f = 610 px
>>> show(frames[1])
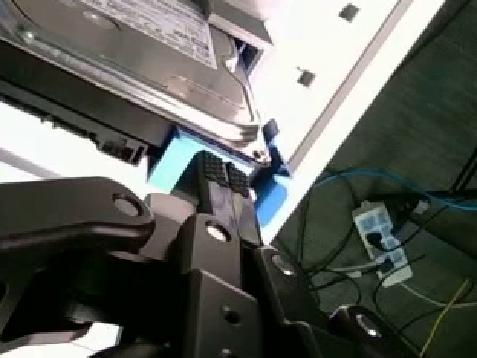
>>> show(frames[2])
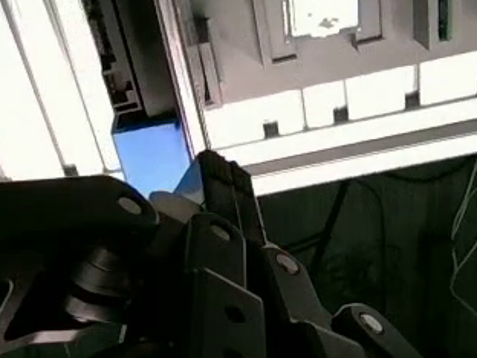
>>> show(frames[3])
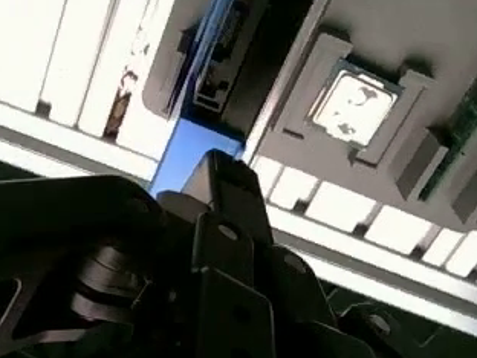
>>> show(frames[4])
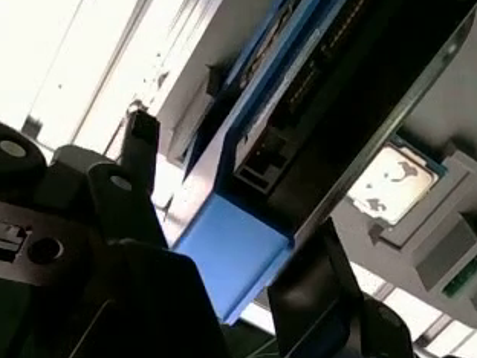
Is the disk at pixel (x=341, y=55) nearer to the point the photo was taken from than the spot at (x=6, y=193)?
Nope
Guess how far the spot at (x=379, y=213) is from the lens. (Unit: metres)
Roughly 0.286 m.
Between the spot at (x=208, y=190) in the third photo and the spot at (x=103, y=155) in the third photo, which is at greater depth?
The spot at (x=103, y=155) in the third photo is the farther one.
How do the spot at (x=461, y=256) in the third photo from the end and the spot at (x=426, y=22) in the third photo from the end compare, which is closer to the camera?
It's the spot at (x=426, y=22) in the third photo from the end.
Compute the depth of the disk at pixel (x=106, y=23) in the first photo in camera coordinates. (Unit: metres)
Maybe 0.204 m.
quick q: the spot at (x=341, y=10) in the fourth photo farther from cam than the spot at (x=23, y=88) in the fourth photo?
Nope
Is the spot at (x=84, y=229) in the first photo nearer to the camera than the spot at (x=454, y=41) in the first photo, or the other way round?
The closer one is the spot at (x=84, y=229) in the first photo.
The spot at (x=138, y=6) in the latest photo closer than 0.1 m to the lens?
Nope
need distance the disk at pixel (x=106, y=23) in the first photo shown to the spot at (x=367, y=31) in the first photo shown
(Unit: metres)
I get 0.175 m.
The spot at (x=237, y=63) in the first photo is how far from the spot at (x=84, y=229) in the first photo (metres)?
That's roughly 0.157 m.
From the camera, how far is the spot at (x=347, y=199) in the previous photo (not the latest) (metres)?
Roughly 0.364 m.
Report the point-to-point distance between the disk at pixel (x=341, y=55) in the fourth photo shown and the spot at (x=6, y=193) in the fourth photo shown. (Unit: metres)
~0.073 m
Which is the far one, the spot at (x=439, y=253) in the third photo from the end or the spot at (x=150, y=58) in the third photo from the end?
The spot at (x=439, y=253) in the third photo from the end, it's more distant.
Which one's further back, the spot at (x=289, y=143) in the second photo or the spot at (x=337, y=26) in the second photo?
The spot at (x=289, y=143) in the second photo is the more distant one.
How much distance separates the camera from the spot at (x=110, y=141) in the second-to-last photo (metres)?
I'd estimate 0.349 m.
